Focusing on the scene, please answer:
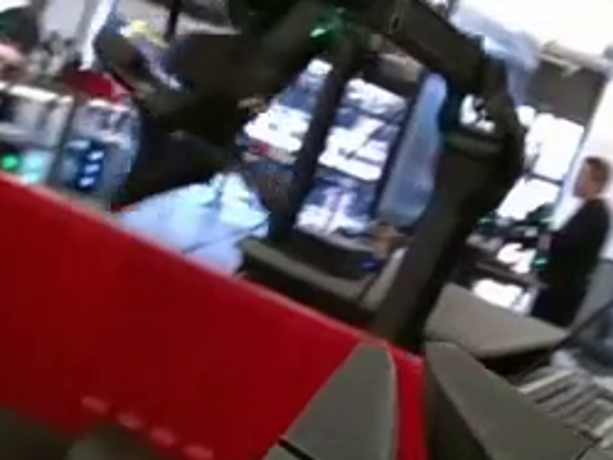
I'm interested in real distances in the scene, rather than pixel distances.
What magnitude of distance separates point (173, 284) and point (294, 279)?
63.2cm

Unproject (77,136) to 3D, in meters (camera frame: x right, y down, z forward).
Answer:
(-1.653, -0.678, 5.828)

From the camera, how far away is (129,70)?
566 millimetres

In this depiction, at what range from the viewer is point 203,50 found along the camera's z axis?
0.530m

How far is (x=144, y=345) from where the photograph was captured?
0.650 m

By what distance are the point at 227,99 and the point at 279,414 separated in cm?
25.8

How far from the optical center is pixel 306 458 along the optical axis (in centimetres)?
7.1

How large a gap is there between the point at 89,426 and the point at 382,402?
0.616 m

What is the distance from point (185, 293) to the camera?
647 mm

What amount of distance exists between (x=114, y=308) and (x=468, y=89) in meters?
0.371

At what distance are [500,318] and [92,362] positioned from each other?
1.007 m

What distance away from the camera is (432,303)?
2.579 feet

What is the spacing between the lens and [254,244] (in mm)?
1357

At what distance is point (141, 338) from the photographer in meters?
0.650

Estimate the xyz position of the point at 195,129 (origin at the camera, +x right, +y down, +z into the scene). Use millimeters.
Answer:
(-77, -70, 560)

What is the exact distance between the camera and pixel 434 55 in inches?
26.86

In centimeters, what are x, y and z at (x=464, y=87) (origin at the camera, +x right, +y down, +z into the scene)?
(14.5, -13.1, 73.0)
